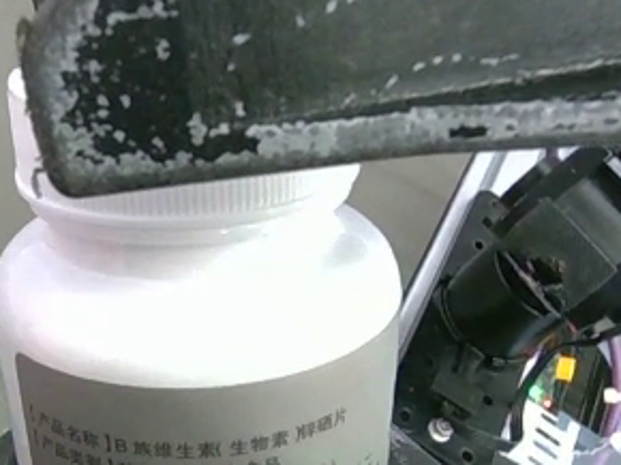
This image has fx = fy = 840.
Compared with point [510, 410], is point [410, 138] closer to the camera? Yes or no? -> yes
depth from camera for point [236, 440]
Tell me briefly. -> About 8.5 cm from the camera.
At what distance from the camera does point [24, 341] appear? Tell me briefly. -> Looks like 8.6 cm.
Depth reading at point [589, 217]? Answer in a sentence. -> The camera is 39.9 cm from point [589, 217].
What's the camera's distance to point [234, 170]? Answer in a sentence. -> It's roughly 6.3 cm from the lens.
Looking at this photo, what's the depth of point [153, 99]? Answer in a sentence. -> It's 6.0 cm away.
